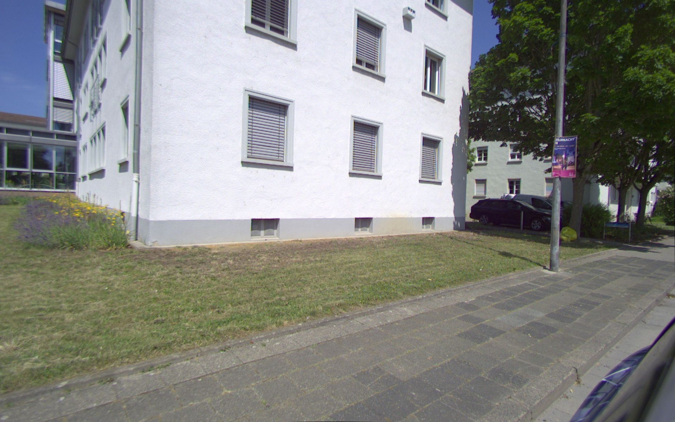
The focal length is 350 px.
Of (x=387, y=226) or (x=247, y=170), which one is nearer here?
(x=247, y=170)

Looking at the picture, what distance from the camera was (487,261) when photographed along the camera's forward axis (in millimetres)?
7697

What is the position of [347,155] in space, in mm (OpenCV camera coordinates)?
(409, -1449, 10137)

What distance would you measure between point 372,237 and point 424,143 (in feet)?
15.0

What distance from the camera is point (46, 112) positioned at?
23822mm

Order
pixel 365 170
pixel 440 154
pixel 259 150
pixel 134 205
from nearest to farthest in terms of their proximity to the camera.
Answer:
pixel 134 205, pixel 259 150, pixel 365 170, pixel 440 154

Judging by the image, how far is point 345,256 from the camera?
694 cm

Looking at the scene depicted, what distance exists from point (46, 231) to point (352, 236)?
701cm

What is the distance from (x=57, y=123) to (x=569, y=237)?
30.8 m

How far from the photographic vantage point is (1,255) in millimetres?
6013

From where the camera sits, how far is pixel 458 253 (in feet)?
27.5

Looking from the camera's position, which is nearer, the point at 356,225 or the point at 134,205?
the point at 134,205

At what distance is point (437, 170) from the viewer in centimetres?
1326

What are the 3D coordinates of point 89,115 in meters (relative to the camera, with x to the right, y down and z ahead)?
(-10.50, -3.80, 15.07)

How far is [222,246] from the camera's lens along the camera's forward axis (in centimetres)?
724

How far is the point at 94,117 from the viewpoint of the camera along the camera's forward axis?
14.7 meters

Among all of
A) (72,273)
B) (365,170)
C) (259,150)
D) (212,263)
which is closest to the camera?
(72,273)

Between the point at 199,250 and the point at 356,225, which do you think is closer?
the point at 199,250

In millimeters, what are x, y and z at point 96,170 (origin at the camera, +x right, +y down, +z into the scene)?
(-9072, -1336, 13384)

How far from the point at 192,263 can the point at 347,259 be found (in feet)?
9.10

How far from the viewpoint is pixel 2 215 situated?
1335cm

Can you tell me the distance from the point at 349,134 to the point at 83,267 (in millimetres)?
7079

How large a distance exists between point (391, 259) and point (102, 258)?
512 centimetres
